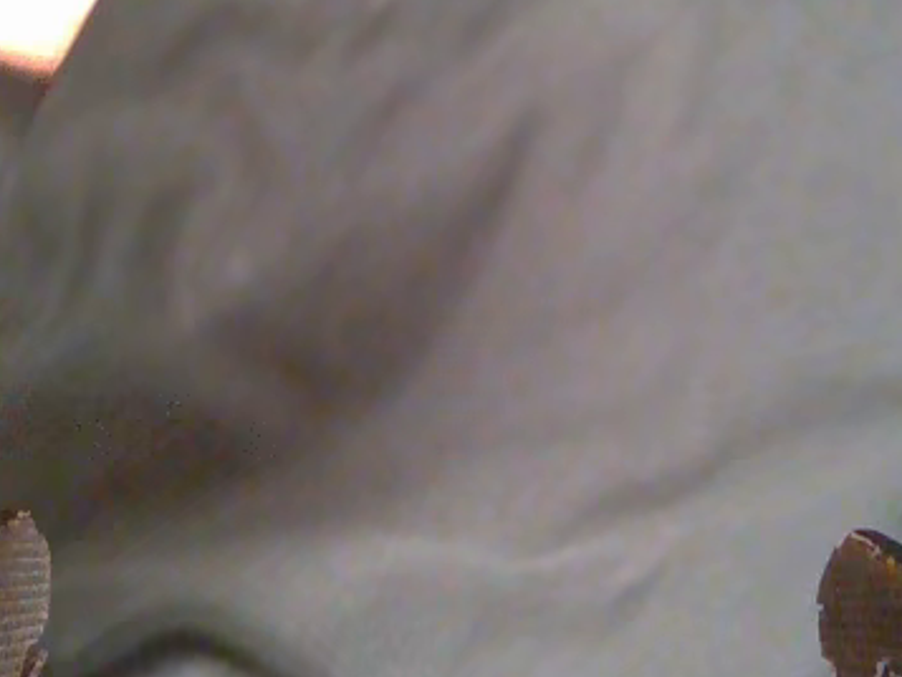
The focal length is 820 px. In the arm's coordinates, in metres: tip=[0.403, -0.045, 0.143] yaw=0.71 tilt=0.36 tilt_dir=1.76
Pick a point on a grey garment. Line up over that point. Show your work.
Grey garment: at (615, 228)
Spot straight below the gripper: (342, 311)
Gap right in the image ≈ 0.084 m
Gap up in the image ≈ 0.024 m
Image right, in the arm's axes = (cos(yaw), sin(yaw)) = (cos(0.71), sin(0.71)) = (0.758, 0.652)
Image up, in the arm's axes = (-sin(yaw), cos(yaw)) = (-0.652, 0.758)
Move = gap right · image right + gap up · image up = 0.084 · (0.758, 0.652) + 0.024 · (-0.652, 0.758) = (0.048, 0.073) m
Target = tip + move = (0.403, -0.045) + (0.048, 0.073) = (0.451, 0.028) m
Length of the move = √(0.048² + 0.073²) = 0.087 m
Already lined up (within 0.02 m)? 0.087 ≥ 0.02, so no
